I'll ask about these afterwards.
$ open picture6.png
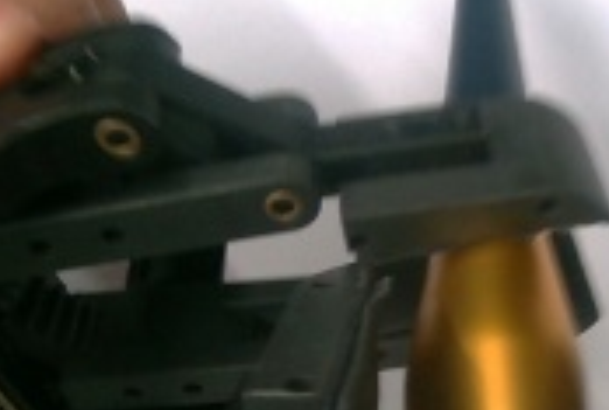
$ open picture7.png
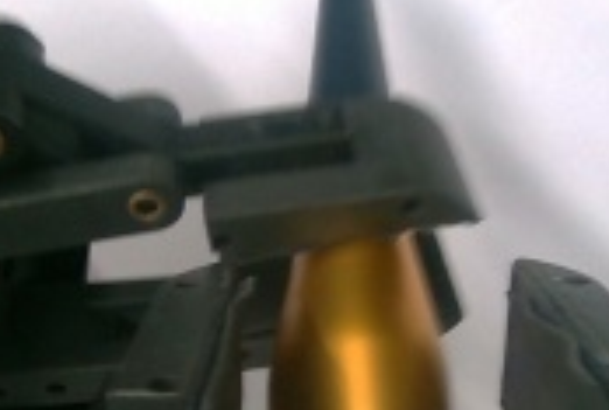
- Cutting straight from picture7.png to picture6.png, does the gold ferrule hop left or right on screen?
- Right.
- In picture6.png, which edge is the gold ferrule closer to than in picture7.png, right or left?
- Right.
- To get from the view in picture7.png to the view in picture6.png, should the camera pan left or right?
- Left.
